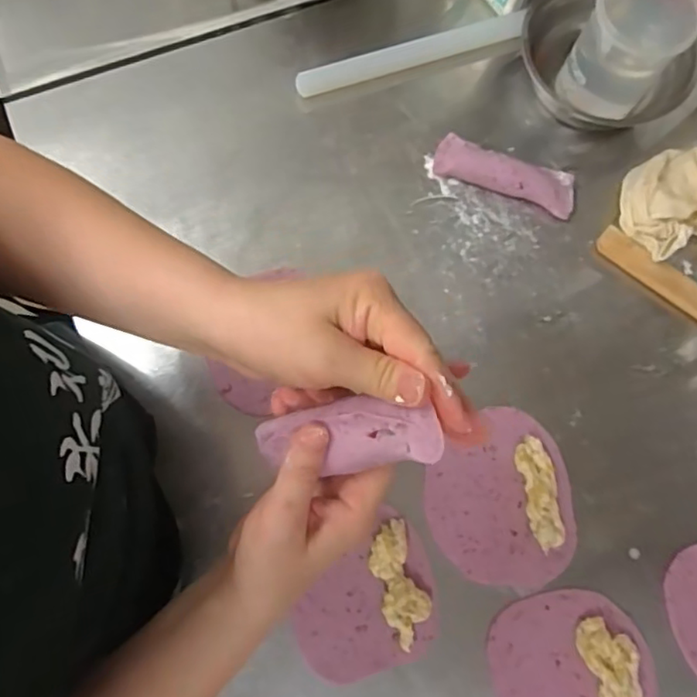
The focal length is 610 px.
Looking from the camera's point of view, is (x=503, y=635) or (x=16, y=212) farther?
(x=503, y=635)

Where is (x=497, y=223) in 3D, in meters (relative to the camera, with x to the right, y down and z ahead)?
(0.161, -0.136, 0.666)

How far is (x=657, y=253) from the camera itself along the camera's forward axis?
0.63 m

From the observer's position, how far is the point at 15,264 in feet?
1.08

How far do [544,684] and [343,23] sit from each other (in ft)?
2.45

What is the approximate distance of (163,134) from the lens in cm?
68.0

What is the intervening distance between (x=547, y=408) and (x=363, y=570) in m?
0.24

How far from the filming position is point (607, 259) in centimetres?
65.2

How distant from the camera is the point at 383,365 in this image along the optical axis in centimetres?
29.1

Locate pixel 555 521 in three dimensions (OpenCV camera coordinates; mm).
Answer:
(194, 162, 575)

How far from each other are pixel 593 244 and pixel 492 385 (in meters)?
0.19

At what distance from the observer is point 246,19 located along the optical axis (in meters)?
0.71

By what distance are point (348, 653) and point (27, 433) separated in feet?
1.22

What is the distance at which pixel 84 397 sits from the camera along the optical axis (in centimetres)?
34.9

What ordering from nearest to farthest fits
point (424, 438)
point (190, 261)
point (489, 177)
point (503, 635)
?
point (424, 438) < point (190, 261) < point (503, 635) < point (489, 177)

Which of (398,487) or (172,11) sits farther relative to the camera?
(172,11)

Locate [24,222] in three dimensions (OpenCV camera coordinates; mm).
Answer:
(-168, -65, 317)

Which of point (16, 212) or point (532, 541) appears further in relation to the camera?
point (532, 541)

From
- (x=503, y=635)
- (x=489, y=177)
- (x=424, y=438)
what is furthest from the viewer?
(x=489, y=177)

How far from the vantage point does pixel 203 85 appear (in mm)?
694

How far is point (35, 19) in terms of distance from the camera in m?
0.70

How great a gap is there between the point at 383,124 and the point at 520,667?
1.863ft

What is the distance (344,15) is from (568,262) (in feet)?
1.32
